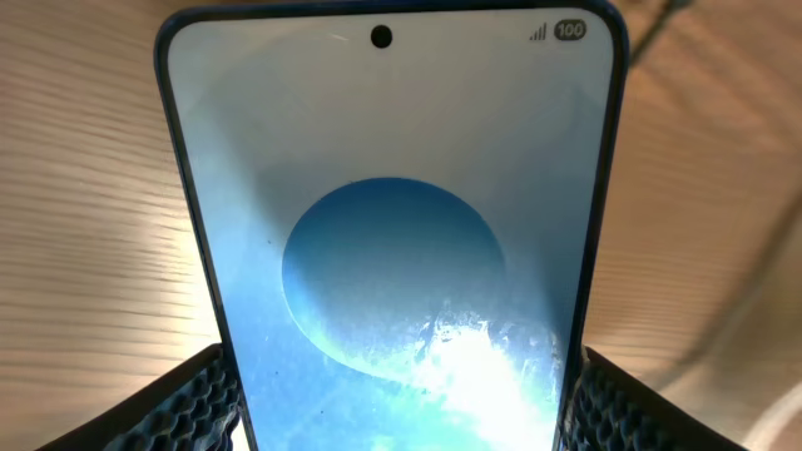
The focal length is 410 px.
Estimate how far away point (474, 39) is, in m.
0.07
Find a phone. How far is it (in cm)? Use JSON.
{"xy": [394, 127], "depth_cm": 7.4}
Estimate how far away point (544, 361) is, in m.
0.09
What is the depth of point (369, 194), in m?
0.08
